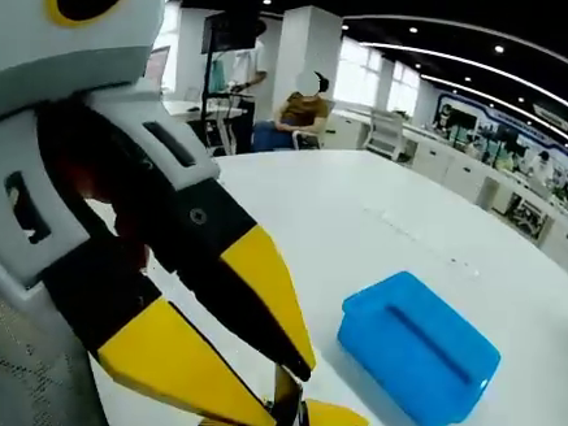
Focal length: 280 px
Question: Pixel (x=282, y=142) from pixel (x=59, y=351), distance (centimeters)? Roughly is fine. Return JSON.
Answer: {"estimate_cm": 213}

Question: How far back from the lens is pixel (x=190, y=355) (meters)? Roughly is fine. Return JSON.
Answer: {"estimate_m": 0.06}

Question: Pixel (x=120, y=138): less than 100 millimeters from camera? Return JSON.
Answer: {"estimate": true}

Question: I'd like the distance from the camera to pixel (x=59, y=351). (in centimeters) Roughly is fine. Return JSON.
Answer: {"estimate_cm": 19}

